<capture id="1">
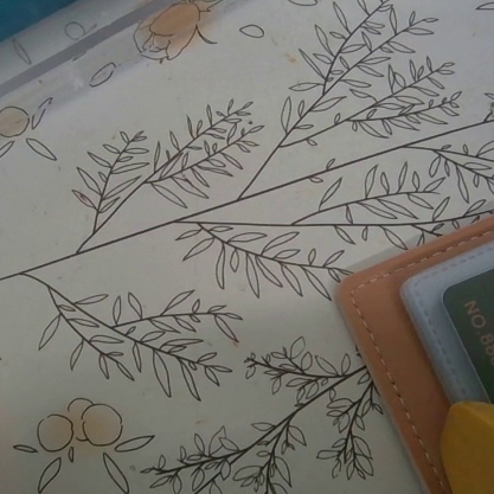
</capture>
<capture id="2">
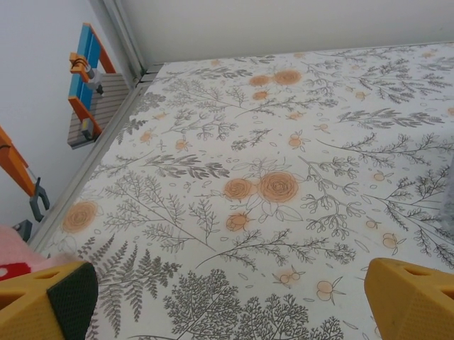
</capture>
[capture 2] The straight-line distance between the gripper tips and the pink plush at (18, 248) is 20.8 centimetres.
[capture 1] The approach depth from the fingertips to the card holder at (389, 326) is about 1.7 centimetres.
